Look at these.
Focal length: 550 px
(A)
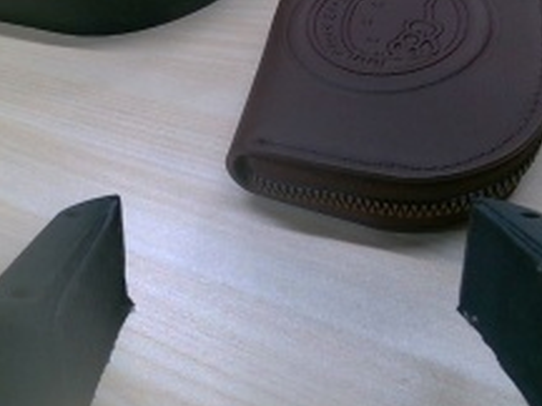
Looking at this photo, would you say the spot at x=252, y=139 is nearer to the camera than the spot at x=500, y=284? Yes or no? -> No.
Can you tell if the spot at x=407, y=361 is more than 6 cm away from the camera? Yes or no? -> Yes.
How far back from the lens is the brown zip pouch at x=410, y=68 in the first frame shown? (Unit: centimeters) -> 15.6
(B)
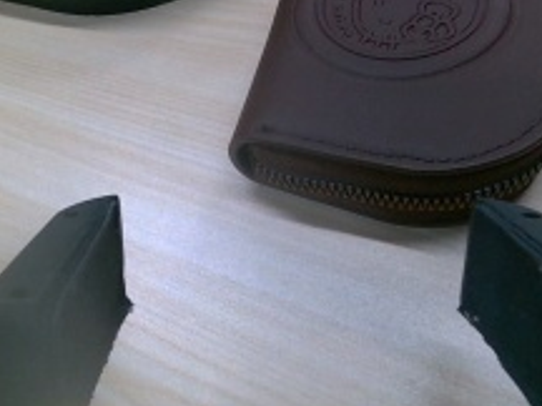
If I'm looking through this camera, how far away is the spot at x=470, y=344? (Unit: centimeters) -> 13.6
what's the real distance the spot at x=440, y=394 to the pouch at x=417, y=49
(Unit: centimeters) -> 8.9
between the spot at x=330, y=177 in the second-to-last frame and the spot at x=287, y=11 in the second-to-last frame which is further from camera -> spot at x=287, y=11 in the second-to-last frame
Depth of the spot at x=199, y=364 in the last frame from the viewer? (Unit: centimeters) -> 14.5
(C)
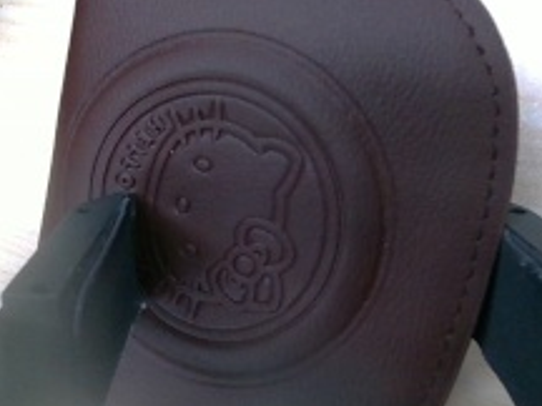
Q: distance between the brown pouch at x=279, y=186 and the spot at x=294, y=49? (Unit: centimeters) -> 2.3
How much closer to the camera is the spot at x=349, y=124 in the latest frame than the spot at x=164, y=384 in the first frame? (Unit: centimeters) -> 6.1
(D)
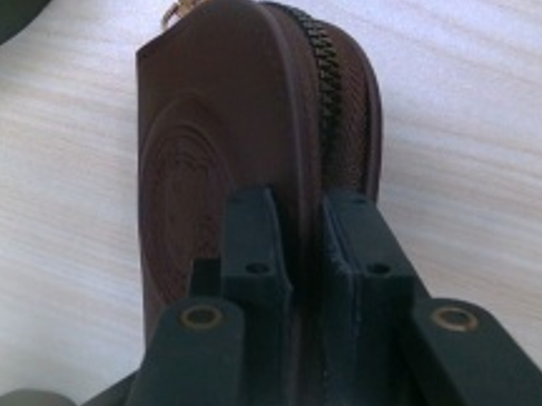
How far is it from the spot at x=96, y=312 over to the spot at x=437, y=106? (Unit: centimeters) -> 13.4
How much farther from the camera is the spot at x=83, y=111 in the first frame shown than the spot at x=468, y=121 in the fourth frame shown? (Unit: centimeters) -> 3.7
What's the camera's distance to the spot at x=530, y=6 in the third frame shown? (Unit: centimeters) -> 10.3
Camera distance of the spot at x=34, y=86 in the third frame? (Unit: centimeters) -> 13.2
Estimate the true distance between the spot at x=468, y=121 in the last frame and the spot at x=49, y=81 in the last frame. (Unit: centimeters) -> 13.5
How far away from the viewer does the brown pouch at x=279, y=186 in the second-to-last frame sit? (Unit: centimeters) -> 9.3
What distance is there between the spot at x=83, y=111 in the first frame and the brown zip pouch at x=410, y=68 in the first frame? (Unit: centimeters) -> 12.4
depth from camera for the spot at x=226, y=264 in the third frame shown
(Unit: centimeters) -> 9.6
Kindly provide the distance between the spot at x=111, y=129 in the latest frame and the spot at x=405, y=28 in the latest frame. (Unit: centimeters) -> 9.8
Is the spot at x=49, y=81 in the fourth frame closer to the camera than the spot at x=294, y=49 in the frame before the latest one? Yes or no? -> No.
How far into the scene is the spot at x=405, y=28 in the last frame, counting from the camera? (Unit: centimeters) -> 16.8
